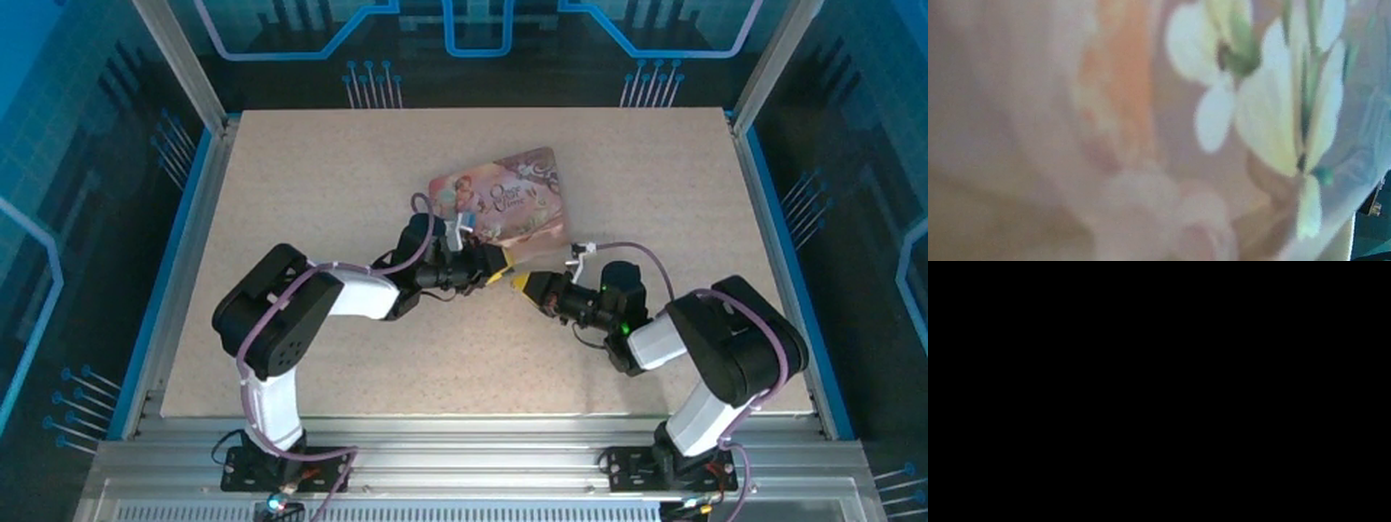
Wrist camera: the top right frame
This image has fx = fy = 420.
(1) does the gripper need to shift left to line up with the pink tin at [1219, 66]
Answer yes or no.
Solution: no
